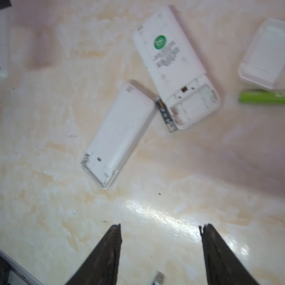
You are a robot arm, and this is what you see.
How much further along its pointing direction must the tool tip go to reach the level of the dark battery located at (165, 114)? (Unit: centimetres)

11.7 centimetres.

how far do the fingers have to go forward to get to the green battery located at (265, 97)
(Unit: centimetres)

8.8 centimetres.

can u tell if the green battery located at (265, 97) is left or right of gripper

Right.

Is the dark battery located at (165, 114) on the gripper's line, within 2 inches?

Yep.

